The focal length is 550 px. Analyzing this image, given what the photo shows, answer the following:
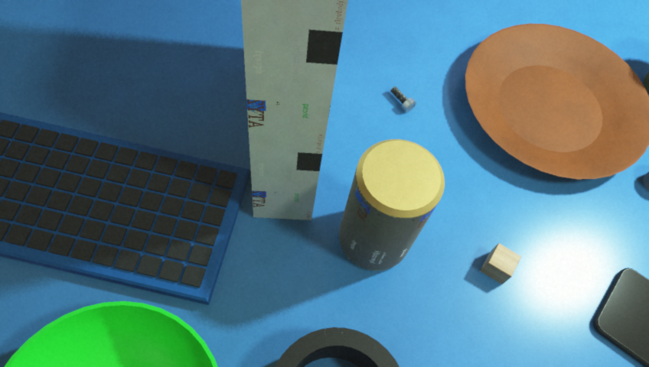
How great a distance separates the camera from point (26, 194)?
48.6 cm

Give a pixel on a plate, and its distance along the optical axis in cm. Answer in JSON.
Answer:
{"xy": [559, 101], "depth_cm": 60.3}

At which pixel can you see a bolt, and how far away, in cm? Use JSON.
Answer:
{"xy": [403, 99], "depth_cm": 57.7}

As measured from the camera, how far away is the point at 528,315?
0.490 metres

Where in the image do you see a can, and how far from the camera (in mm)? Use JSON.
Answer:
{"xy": [389, 202], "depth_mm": 393}

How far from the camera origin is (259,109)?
14.21 inches

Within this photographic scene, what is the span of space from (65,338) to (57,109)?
238 mm

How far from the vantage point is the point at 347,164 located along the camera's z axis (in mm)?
547

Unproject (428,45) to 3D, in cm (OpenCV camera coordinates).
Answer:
(11.9, -15.7, 62.9)

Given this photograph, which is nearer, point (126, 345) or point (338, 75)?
point (126, 345)

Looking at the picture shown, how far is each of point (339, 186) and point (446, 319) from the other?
0.157 metres

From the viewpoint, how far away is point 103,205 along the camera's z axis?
0.485 m

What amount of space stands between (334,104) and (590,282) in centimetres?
29.9

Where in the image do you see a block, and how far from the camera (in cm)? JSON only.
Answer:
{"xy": [500, 264], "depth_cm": 48.6}

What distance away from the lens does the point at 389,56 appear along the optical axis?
0.617 m

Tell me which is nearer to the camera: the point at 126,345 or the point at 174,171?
the point at 126,345

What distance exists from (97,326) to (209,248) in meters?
0.105

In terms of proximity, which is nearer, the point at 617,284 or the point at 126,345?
the point at 126,345

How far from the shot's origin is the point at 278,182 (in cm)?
44.9

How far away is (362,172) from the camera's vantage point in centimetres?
40.3

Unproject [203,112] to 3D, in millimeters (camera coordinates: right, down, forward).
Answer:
(-122, -72, 560)
